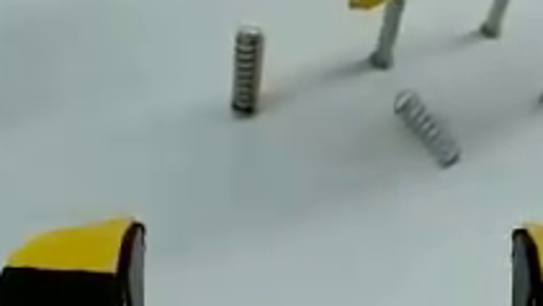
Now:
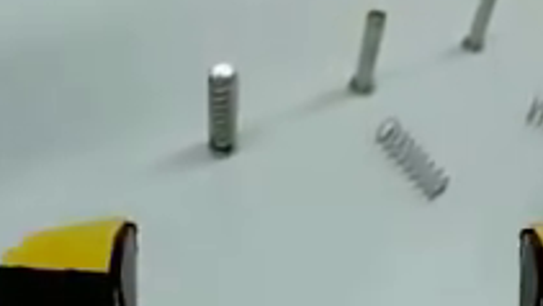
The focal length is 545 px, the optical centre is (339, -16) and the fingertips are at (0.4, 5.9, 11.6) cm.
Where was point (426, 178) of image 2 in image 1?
[440, 149]
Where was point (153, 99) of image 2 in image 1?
[177, 60]
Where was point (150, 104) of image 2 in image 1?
[174, 65]
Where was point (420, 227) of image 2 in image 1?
[432, 202]
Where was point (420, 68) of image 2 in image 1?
[438, 48]
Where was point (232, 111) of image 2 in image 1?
[257, 73]
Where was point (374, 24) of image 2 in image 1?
[394, 6]
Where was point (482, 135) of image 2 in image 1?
[495, 114]
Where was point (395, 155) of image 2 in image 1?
[410, 125]
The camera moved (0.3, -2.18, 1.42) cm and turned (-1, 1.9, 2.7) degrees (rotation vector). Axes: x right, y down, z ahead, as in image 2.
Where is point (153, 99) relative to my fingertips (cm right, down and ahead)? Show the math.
In image 1: (177, 60)
Lens distortion: noticeable, but triangulation still works here
With the camera's turn undone = (177, 60) rotated by (1, -1.9, -2.7) degrees = (161, 59)
Disparity in y = 59 - 99 = -40 px
Pixels from centre = 59 - (-16) = 75 px
Depth = (focal length · move down - pixels from centre · move ahead) / disparity = (545 · (-2.18) - 75 · 1.42) / (-40) = (-1188.1 - 106.5) / (-40) = -1294.6 / (-40) = 32.4 cm
Right of the camera ≈ -11.8 cm
Down from the camera ≈ 7.3 cm
From the fingertips = (right, down, depth) - fingertips = (-11.8, 7.3, 32.4) - (0.4, 5.9, 11.6) = (-12.2, 1.4, 20.8) cm
Between the fingers? no
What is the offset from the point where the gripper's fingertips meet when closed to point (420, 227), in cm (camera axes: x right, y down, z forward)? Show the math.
In image 1: (432, 202)
Lens distortion: too large to triangulate
Depth by eye ≈ 26.2 cm
Right of the camera ≈ 4.2 cm
Down from the camera ≈ 12.7 cm
From the fingertips = (right, down, depth) - fingertips = (4.2, 12.7, 26.2) - (0.4, 5.9, 11.6) = (3.8, 6.8, 14.6) cm
Between the fingers? no
